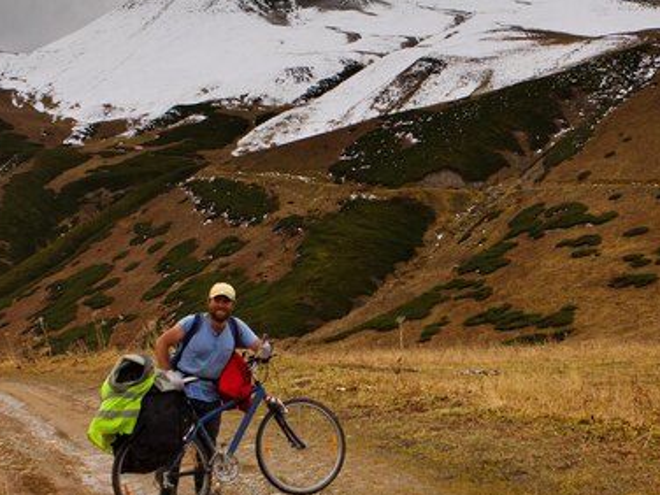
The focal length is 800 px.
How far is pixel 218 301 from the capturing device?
950cm

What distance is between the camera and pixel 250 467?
11.8 metres

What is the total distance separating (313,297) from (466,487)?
64.7 m

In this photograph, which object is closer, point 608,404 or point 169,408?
point 169,408

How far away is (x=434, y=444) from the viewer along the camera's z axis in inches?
499

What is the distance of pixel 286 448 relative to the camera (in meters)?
10.1

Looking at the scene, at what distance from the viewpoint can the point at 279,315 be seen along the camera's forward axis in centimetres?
7106

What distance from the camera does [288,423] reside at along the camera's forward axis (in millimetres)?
9963

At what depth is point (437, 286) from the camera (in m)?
71.9

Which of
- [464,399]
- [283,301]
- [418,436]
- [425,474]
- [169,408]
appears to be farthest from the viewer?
[283,301]

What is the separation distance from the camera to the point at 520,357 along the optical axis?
1238 inches

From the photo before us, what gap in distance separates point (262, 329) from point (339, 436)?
58.1 meters

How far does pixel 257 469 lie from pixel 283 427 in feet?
6.67

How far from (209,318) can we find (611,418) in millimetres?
7409

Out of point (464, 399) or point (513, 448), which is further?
point (464, 399)

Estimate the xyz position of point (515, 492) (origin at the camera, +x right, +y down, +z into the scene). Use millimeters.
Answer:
(2265, 2991, 9694)

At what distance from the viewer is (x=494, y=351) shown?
1417 inches

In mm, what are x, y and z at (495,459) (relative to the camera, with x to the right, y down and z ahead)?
(2380, 3030, 11374)

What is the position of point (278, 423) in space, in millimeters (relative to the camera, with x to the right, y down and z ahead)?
(-622, 2171, 10040)

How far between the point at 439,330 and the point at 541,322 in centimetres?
787

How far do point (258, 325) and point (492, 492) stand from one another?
59.9 m

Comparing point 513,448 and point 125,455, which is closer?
point 125,455

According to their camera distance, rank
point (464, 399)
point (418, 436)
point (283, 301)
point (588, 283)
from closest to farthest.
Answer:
point (418, 436)
point (464, 399)
point (588, 283)
point (283, 301)
